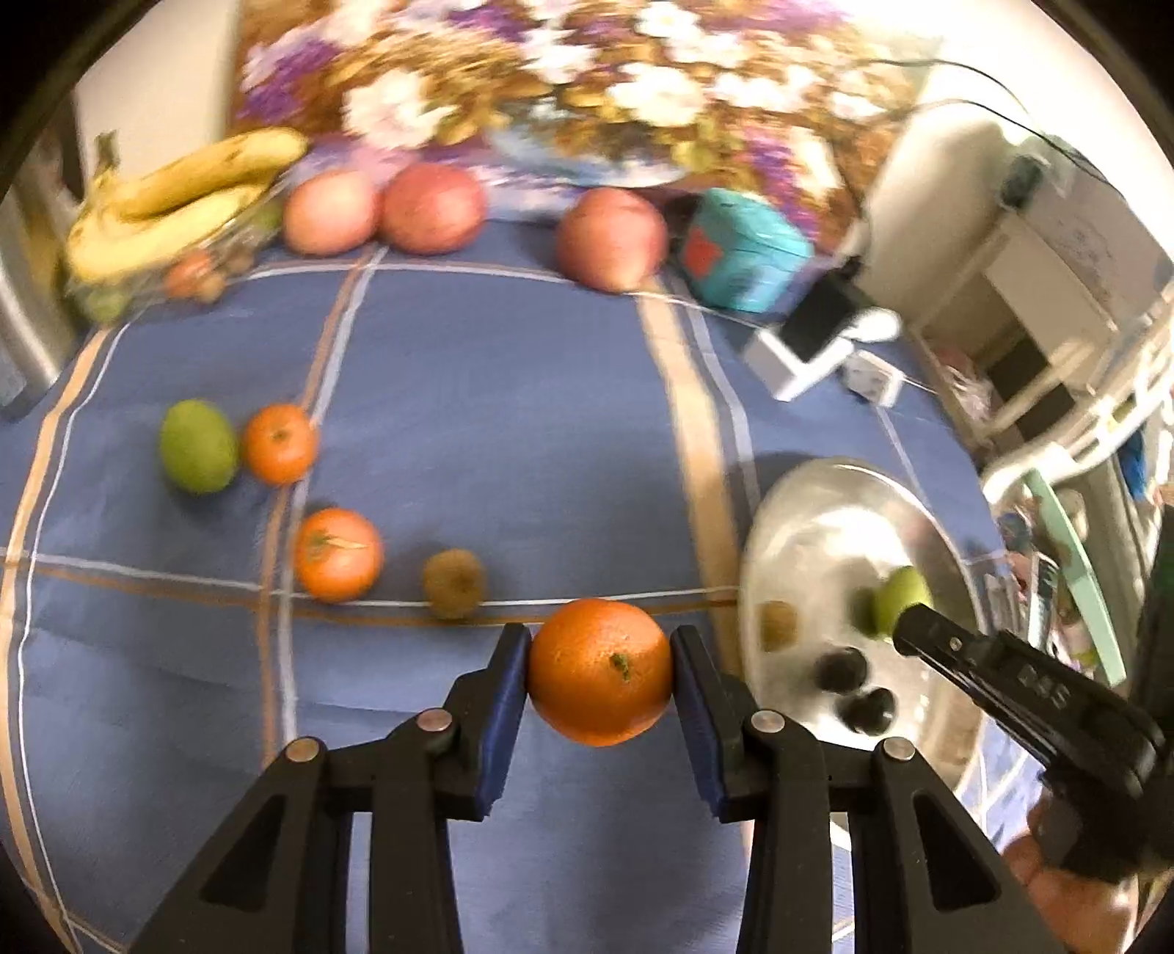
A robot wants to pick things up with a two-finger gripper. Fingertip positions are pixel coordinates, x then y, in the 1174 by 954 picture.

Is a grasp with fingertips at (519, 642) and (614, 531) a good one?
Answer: No

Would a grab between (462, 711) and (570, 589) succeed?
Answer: No

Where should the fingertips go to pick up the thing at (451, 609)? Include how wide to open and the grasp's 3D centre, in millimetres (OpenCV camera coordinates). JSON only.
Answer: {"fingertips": [[398, 586], [508, 589]], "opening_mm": 46, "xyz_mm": [-58, 29, 176]}

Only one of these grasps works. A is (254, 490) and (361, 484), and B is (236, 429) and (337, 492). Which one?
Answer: B

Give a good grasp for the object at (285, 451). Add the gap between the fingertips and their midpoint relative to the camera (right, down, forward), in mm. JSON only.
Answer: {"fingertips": [[234, 487], [334, 423]], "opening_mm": 58, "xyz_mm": [-144, -29, 172]}

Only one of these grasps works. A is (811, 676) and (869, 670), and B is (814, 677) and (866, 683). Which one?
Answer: A

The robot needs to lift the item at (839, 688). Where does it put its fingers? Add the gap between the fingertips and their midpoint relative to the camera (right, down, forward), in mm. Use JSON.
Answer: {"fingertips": [[826, 722], [853, 629]], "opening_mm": 61, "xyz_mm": [138, 88, 214]}

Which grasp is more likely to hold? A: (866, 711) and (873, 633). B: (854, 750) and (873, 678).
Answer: B

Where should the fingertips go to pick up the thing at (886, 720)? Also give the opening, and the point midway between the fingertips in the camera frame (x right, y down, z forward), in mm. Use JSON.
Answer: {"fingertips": [[861, 755], [869, 674]], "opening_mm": 50, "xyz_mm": [156, 114, 206]}

